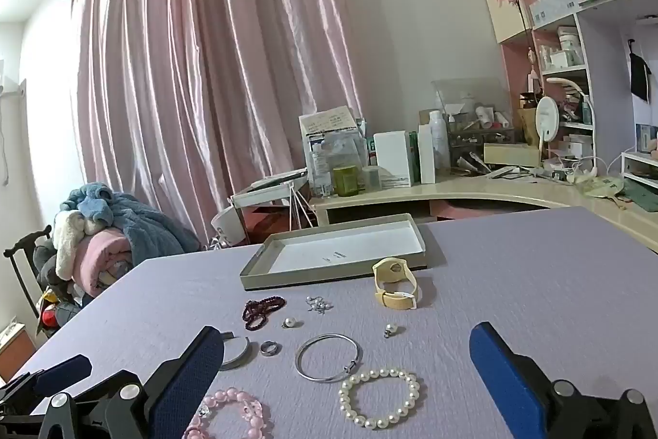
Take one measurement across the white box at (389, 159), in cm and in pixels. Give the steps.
Actual size ≈ 11.1 cm
Edges: (377, 161), (410, 158)
Size in pixels = √((410 - 377)² + (161 - 158)²) = 33 px
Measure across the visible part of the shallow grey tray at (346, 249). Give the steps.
Actual size ≈ 32.0 cm
Edges: (245, 265), (422, 239)
Size in pixels = √((422 - 245)² + (265 - 239)²) = 179 px
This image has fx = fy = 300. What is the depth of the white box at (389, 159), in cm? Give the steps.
Distance from the camera = focal length × actual size / size in pixels = 300 × 11.1 / 33 = 100.9 cm
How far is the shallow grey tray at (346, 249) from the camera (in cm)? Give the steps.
Distance from the camera = focal length × actual size / size in pixels = 300 × 32.0 / 179 = 53.6 cm
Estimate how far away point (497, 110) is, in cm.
106.7
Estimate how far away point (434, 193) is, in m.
0.863
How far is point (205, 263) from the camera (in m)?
0.619
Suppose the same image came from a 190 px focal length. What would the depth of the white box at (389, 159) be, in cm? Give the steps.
Distance from the camera = focal length × actual size / size in pixels = 190 × 11.1 / 33 = 63.9 cm
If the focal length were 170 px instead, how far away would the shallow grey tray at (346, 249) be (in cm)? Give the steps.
Distance from the camera = focal length × actual size / size in pixels = 170 × 32.0 / 179 = 30.4 cm
